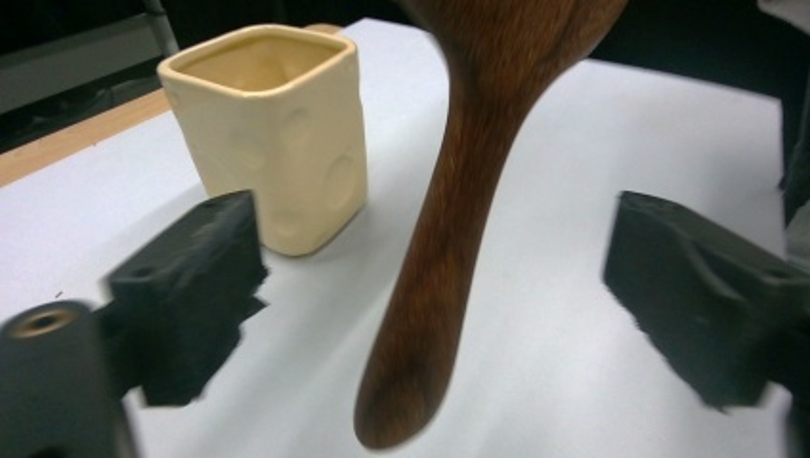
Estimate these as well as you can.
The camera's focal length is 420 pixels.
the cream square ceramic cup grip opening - 0.10 m.
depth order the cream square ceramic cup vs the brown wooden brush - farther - The cream square ceramic cup.
